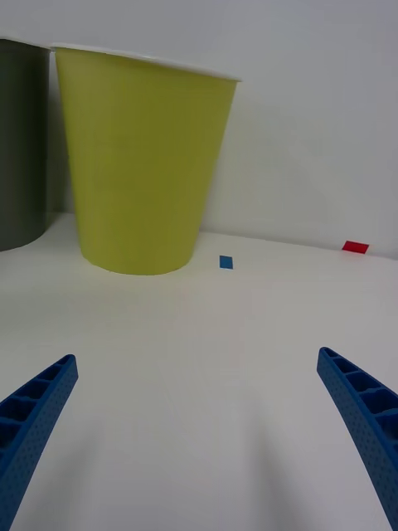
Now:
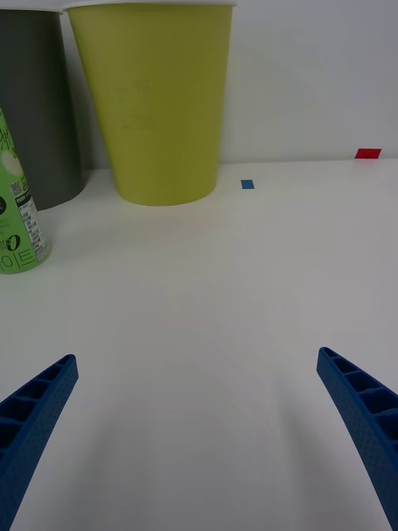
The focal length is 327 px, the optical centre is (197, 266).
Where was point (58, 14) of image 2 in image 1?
[48, 51]
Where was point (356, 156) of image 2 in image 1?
[344, 248]
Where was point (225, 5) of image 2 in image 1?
[229, 80]
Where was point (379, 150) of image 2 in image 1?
[366, 246]
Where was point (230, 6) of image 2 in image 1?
[235, 81]
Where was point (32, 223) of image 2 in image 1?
out of view
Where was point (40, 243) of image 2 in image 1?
out of view
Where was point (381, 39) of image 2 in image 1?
[379, 141]
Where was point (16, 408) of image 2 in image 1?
on the gripper
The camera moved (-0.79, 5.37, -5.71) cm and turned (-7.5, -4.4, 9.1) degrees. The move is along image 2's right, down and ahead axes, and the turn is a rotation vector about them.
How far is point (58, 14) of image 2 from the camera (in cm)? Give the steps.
Match in image 1: (48, 51)
Lens distortion: small
Without the rotation = (48, 51) rotated by (7.5, 4.4, -9.1) degrees = (28, 21)
Shift in x = 28 − 58 = -30 px
Pixels from centre = 28 − 197 = -169 px
Depth = (focal length × move right − pixels from centre × move ahead) / shift = (327 × (-0.79) − (-169) × (-5.71)) / (-30) = (-258.33 − 964.99) / (-30) = -1223.32 / (-30) = 40.8 cm
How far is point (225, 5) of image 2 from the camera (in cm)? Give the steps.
Match in image 1: (229, 80)
Lens distortion: small
Without the rotation = (229, 80) rotated by (7.5, 4.4, -9.1) degrees = (222, 12)
Shift in y = 12 − 5 = 7 px, too small to triangulate
Depth by eye ≈ 35.2 cm
